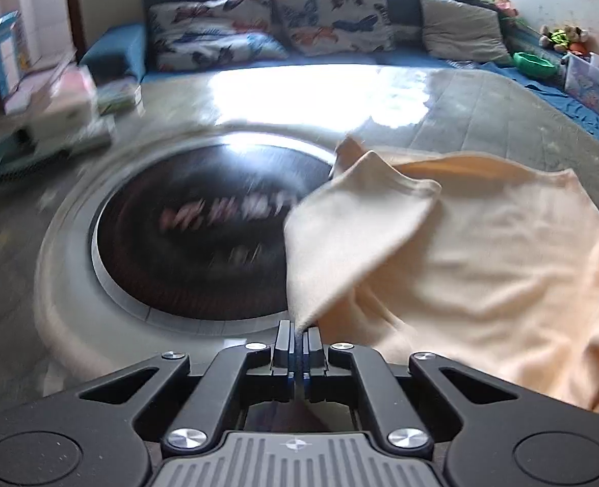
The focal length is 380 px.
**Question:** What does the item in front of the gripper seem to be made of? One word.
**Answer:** Fabric

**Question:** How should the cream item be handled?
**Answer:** Pinch an edge and lift gently

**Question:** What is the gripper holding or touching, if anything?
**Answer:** A fold of cream cloth

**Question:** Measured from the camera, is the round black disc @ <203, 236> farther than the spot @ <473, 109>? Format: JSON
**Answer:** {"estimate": false}

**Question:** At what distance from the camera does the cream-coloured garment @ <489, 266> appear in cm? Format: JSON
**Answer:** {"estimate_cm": 26.0}

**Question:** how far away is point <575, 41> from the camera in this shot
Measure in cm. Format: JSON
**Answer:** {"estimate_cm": 159.7}

